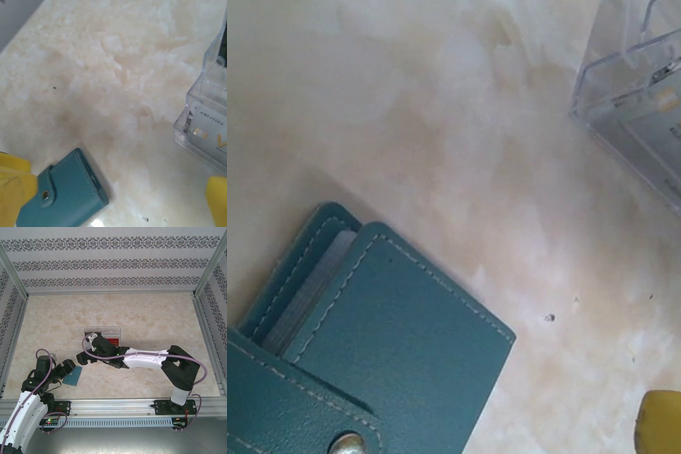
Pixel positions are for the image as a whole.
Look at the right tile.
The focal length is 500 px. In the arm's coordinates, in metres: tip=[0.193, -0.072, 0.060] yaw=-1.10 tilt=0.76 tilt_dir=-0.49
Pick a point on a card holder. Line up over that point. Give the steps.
Card holder: pixel (387, 366)
Going straight down, the gripper lands at: (336, 366)
Error right in the image ~ 0.014 m
Error up in the image ~ -0.003 m
Image right, in the arm's axes = (cos(yaw), sin(yaw)) = (cos(-1.10), sin(-1.10)) = (0.454, -0.891)
Image up, in the arm's axes = (-sin(yaw), cos(yaw)) = (0.891, 0.454)
Move = error right * image right + error up * image up = 0.014 * (0.454, -0.891) + (-0.003) * (0.891, 0.454) = (0.004, -0.014) m
Goal = tip + move = (0.193, -0.072) + (0.004, -0.014) = (0.197, -0.086) m
Distance to move = sqrt(0.004**2 + (-0.014)**2) = 0.015 m
Lined up before the move (within 0.02 m)? 0.015 < 0.02, so yes
